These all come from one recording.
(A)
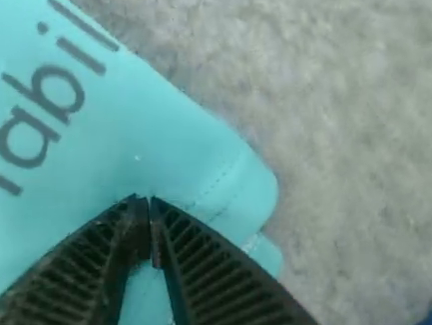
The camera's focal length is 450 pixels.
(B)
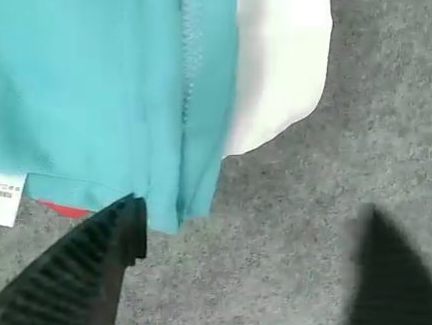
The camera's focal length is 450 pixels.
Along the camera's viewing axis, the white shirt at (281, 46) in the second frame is 6.3 inches out.
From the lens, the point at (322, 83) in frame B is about 6.7 inches away.
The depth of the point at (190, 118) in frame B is 6.2 inches.
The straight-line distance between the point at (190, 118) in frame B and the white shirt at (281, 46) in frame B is 1.6 inches.
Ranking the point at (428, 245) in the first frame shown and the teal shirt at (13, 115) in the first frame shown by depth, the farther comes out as the point at (428, 245) in the first frame shown.
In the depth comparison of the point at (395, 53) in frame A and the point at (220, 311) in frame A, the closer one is the point at (220, 311) in frame A.
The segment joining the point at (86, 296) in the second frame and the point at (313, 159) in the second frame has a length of 6.5 inches.
